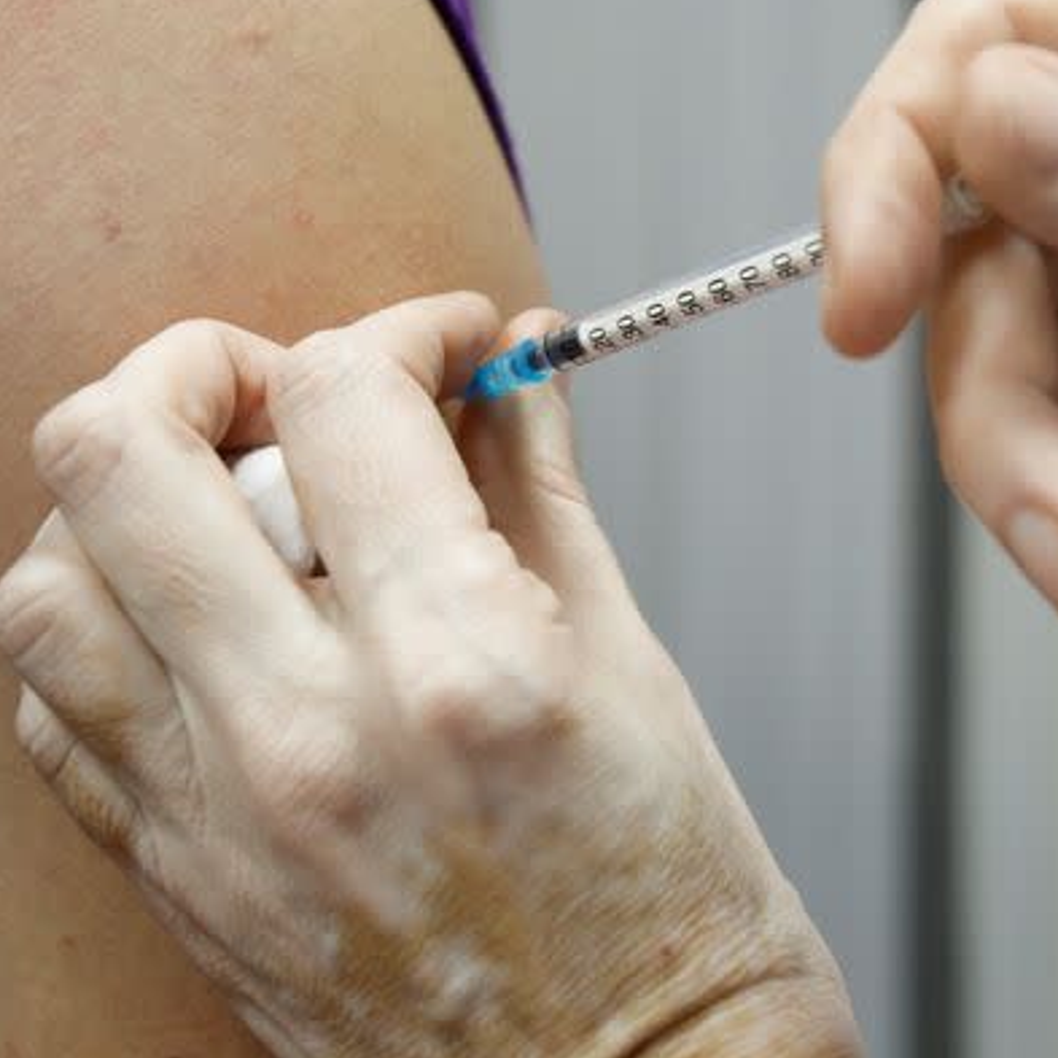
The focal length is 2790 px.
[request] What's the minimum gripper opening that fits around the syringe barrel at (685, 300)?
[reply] 7 millimetres
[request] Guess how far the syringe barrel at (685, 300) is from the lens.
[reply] 406 millimetres
